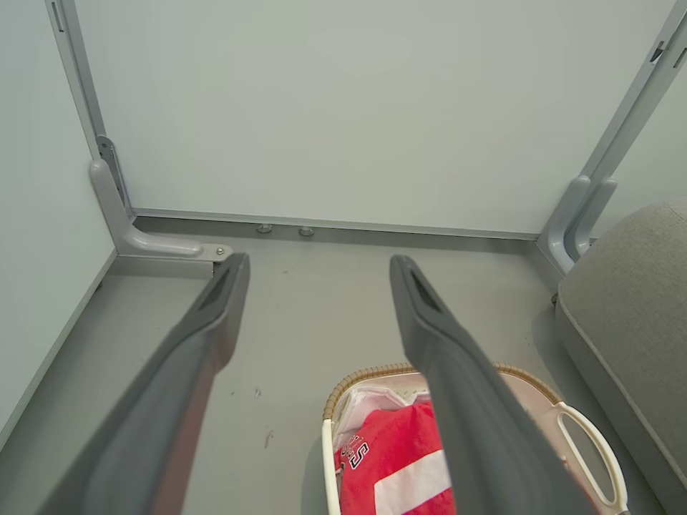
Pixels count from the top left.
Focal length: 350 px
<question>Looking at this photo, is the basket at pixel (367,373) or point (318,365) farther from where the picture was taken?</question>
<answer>I think point (318,365).</answer>
